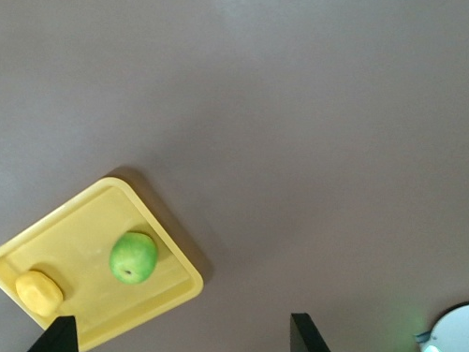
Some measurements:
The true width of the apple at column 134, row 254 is 3 in.
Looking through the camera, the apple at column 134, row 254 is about 23 in away.
